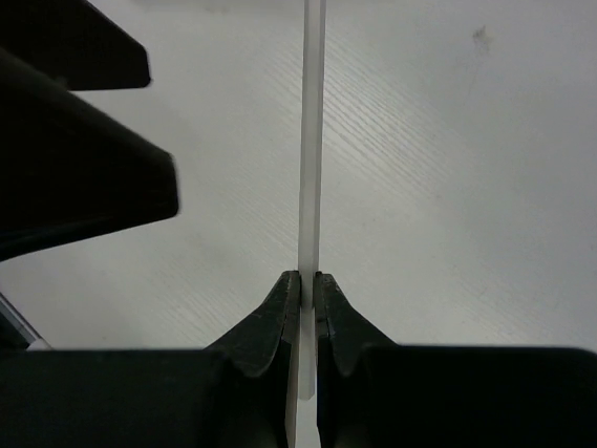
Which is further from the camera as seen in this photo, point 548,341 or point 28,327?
point 28,327

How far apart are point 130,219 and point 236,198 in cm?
27.5

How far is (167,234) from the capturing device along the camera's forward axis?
359 millimetres

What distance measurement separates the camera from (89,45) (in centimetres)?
12.7

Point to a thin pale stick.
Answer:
(313,131)

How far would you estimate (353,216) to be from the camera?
332 millimetres

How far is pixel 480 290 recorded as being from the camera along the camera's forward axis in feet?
1.016

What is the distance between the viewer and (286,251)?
0.340 meters

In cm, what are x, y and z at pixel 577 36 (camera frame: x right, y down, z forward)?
(21.8, -14.7, 31.5)

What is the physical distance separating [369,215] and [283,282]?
0.691ft

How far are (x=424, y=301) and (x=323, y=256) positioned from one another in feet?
0.280

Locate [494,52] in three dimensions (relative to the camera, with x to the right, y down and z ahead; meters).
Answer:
(0.157, -0.137, 0.325)

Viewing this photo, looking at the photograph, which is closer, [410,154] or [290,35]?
[410,154]

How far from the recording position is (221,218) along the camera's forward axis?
0.352 m

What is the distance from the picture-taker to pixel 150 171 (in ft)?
0.245

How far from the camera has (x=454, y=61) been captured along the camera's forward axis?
13.00 inches

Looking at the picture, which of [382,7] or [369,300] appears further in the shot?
[382,7]

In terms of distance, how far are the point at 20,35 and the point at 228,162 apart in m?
0.238
